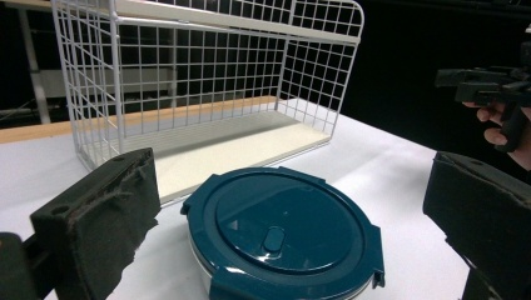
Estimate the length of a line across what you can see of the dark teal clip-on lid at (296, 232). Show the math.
True span ≈ 14.6 cm
Edges: (191, 235), (379, 231)
Apparent span = √((379 − 191)² + (235 − 231)²) = 188 px
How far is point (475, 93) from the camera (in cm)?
33.5
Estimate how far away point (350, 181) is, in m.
0.417
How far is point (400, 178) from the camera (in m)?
0.455
